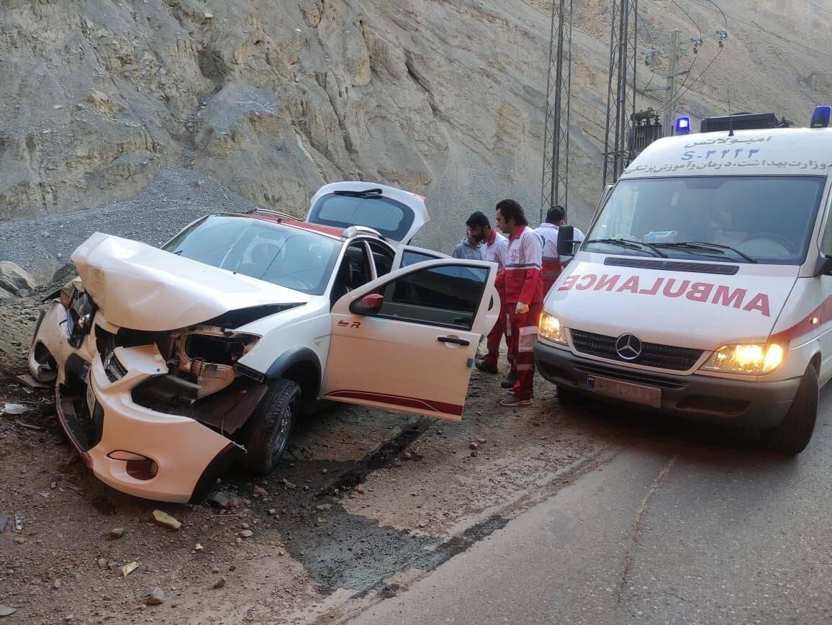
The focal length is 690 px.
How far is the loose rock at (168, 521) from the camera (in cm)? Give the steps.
Edges: (152, 513), (181, 527)
Real span: about 18.1 cm
Span in the image = sqrt((181 - 152)^2 + (527 - 513)^2) = 32 px
Distance = focal length * real span / span in the image = 690 * 18.1 / 32 = 390.3 cm
